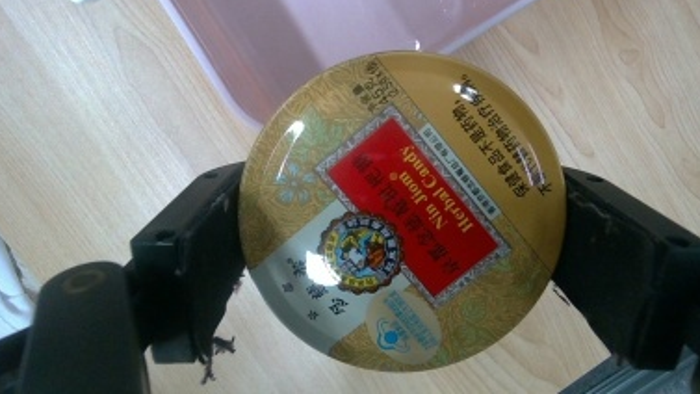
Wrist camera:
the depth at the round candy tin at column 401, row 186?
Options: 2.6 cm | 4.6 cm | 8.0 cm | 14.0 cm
8.0 cm

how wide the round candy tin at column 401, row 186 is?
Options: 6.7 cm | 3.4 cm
6.7 cm

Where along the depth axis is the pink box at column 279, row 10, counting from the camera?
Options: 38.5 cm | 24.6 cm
24.6 cm

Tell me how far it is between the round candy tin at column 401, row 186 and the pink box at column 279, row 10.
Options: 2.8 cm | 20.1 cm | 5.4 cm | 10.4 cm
20.1 cm

